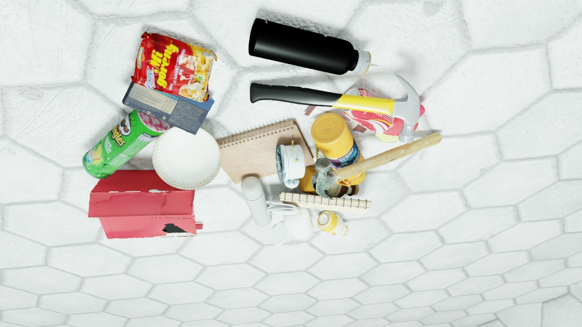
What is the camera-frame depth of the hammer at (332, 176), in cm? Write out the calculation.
Edge pixels: (316, 193), (438, 132)
True size across the view ≈ 30.4 cm
Apparent size = √((438 - 316)² + (193 - 132)²) = 136 px
Focal length ≈ 420 px
Depth = focal length · true size / apparent size = 420 · 30.4 / 136 = 93.9 cm
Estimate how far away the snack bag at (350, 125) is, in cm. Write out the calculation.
Edge pixels: (305, 110), (366, 129)
True size across the view ≈ 13.8 cm
Apparent size = √((366 - 305)² + (129 - 110)²) = 64 px
Depth = focal length · true size / apparent size = 420 · 13.8 / 64 = 90.6 cm
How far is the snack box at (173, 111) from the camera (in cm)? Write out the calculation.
Edge pixels: (129, 86), (205, 117)
True size across the view ≈ 15.5 cm
Apparent size = √((205 - 129)² + (117 - 86)²) = 82 px
Depth = focal length · true size / apparent size = 420 · 15.5 / 82 = 79.4 cm
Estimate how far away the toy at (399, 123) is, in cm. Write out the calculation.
Edge pixels: (378, 139), (424, 108)
True size across the view ≈ 12.1 cm
Apparent size = √((424 - 378)² + (139 - 108)²) = 55 px
Depth = focal length · true size / apparent size = 420 · 12.1 / 55 = 92.4 cm
